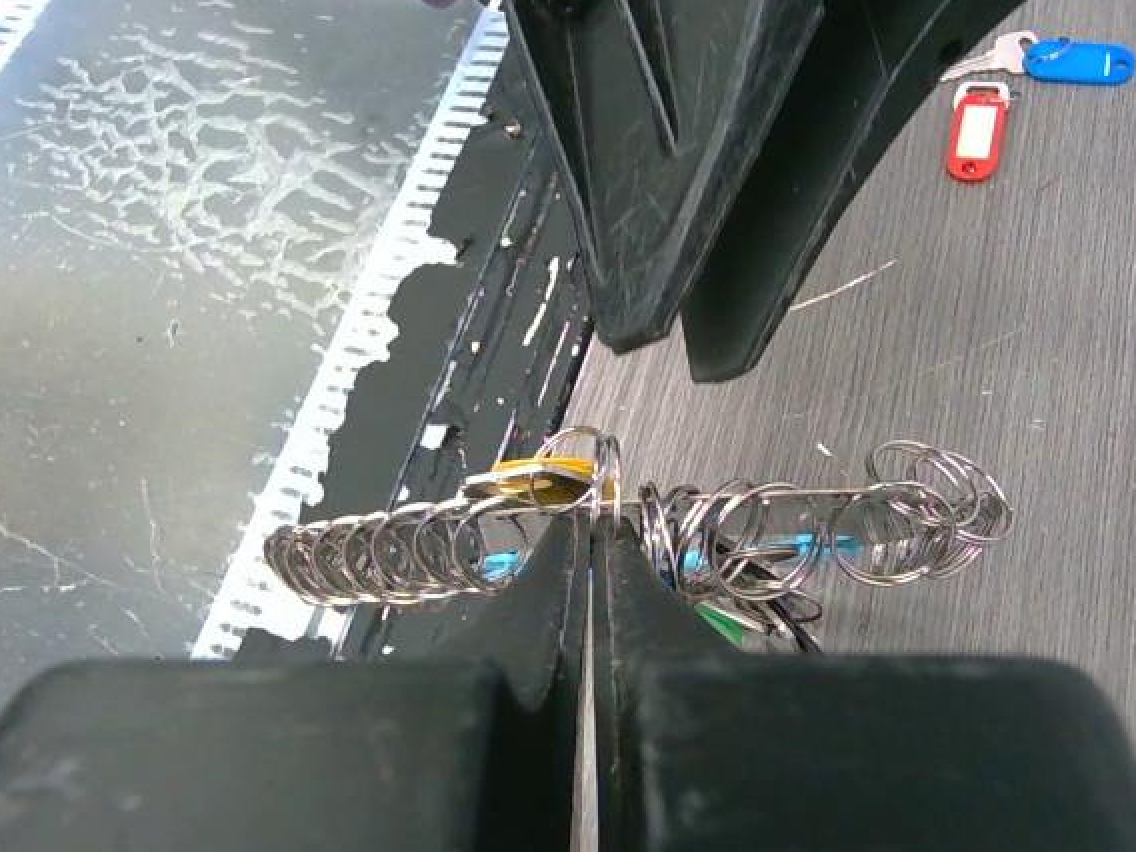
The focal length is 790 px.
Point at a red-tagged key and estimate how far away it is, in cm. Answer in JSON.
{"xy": [981, 103], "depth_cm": 37.3}
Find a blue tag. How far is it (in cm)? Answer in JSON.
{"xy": [1057, 59], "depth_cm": 37.7}
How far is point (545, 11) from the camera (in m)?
0.16
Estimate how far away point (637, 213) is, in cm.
14.6
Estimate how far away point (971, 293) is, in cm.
34.6
